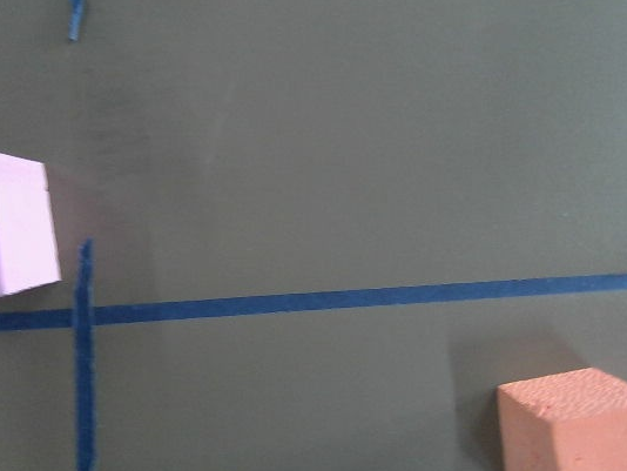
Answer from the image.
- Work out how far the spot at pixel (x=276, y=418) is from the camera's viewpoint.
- About 30.2 cm from the camera.
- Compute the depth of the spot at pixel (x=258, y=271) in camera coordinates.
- Looks like 29.9 cm.
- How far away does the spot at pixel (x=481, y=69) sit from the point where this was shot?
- About 30.9 cm from the camera.
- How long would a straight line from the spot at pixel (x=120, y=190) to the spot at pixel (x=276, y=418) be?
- Best guess: 14.9 cm.
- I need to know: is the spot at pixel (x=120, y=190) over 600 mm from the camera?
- no
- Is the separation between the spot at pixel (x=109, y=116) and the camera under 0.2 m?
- no
